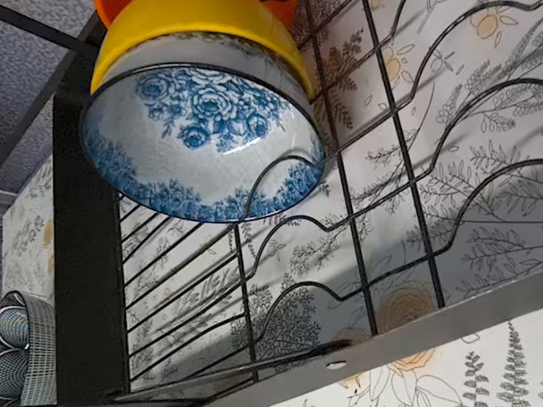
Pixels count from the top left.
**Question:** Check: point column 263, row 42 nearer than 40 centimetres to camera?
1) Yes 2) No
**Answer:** 1

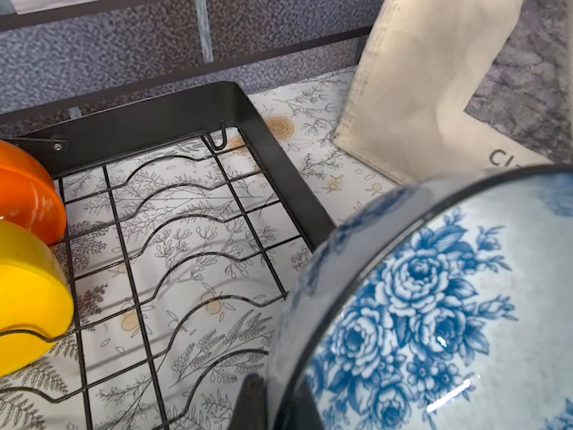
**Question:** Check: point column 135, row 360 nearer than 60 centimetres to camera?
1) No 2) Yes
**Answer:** 2

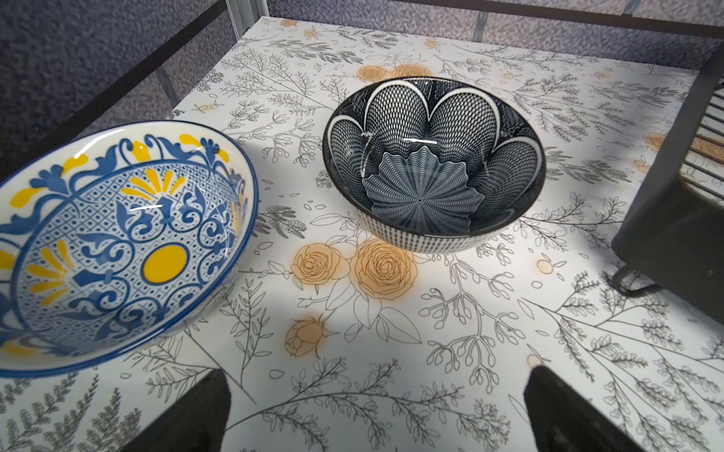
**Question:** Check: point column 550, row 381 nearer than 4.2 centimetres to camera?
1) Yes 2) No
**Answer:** 2

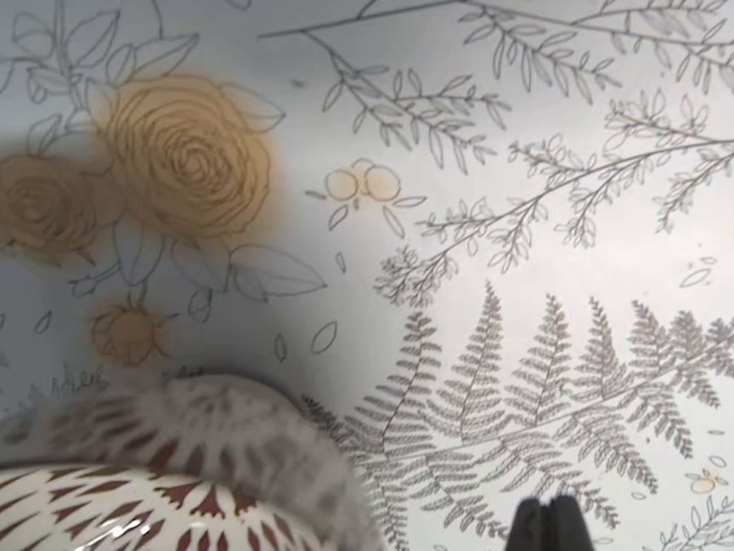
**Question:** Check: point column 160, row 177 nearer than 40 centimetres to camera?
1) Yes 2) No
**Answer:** 1

